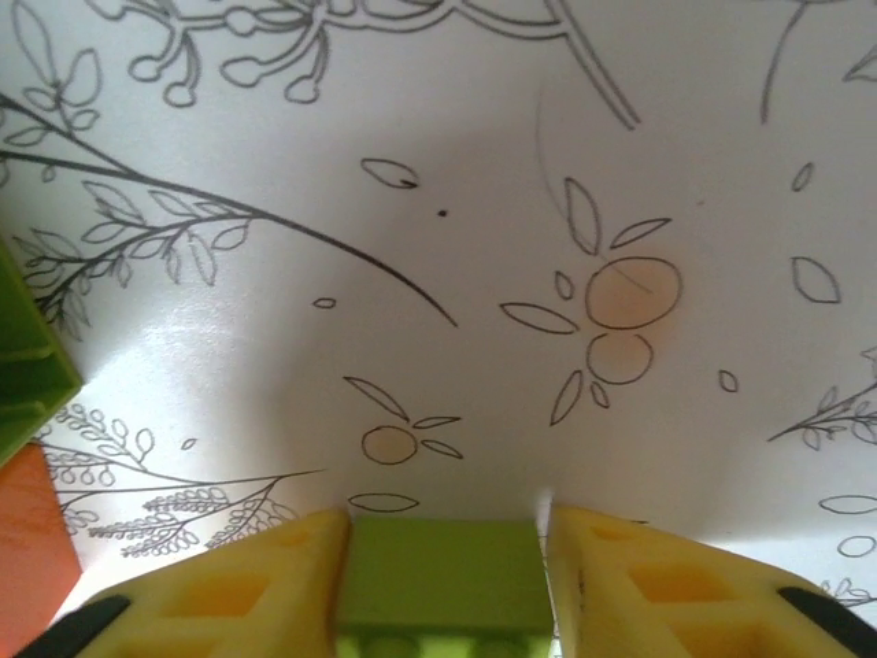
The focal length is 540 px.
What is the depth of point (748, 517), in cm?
9.1
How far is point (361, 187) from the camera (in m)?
0.065
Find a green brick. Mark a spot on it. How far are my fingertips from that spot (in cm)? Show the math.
Where the fingertips would meet: pixel (449, 532), depth ≈ 9.3 cm
Green brick: pixel (430, 588), depth ≈ 8.1 cm
Ahead = object depth - fingertip depth = 8.1 - 9.3 = -1.2 cm
Right of the fingertips ≈ -0.3 cm
Down from the fingertips ≈ 0.4 cm
Distance = √(ahead² + right² + down²) = √((-1.2)² + (-0.3)² + 0.4²) = 1.3 cm
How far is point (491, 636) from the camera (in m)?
0.077
